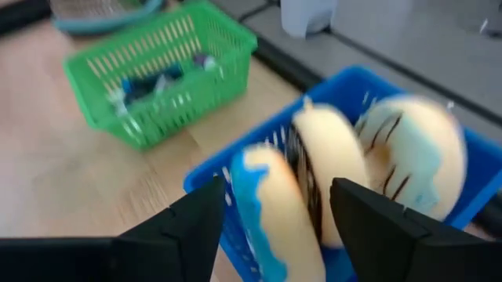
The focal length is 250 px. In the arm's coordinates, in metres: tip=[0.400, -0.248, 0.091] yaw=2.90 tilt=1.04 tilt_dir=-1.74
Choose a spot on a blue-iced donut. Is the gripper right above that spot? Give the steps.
Blue-iced donut: pixel (270, 211)
Spot straight below the gripper: (277, 188)
Gap right in the picture ≈ -0.004 m
Gap up in the picture ≈ -0.009 m
Picture right, in the arm's axes = (cos(yaw), sin(yaw)) = (cos(2.90), sin(2.90)) = (-0.971, 0.239)
Picture up, in the arm's axes = (-sin(yaw), cos(yaw)) = (-0.239, -0.971)
Move = gap right × picture right + gap up × picture up = -0.004 × (-0.971, 0.239) + (-0.009) × (-0.239, -0.971) = (0.006, 0.008) m
New position = tip + move = (0.400, -0.248) + (0.006, 0.008) = (0.406, -0.240) m
Distance to move = √(0.006² + 0.008²) = 0.010 m
Lined up (within 0.02 m)? 0.010 < 0.02, so yes
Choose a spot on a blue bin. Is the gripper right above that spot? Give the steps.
Blue bin: pixel (357, 89)
Spot straight below the gripper: (277, 188)
Gap right in the picture ≈ 0.062 m
Gap up in the picture ≈ 0.094 m
Picture right, in the arm's axes = (cos(yaw), sin(yaw)) = (cos(2.90), sin(2.90)) = (-0.971, 0.239)
Picture up, in the arm's axes = (-sin(yaw), cos(yaw)) = (-0.239, -0.971)
Move = gap right × picture right + gap up × picture up = 0.062 × (-0.971, 0.239) + 0.094 × (-0.239, -0.971) = (-0.083, -0.076) m
New position = tip + move = (0.400, -0.248) + (-0.083, -0.076) = (0.317, -0.324) m
Distance to move = √((-0.083)² + (-0.076)²) = 0.113 m
Lined up (within 0.02 m)? 0.113 ≥ 0.02, so no
